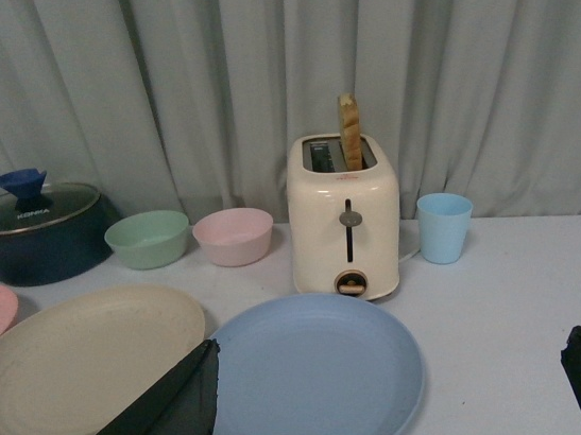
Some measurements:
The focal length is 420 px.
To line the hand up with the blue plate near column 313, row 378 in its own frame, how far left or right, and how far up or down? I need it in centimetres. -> 3.6 to the left, 25.8 down
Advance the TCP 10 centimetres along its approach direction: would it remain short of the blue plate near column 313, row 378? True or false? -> True
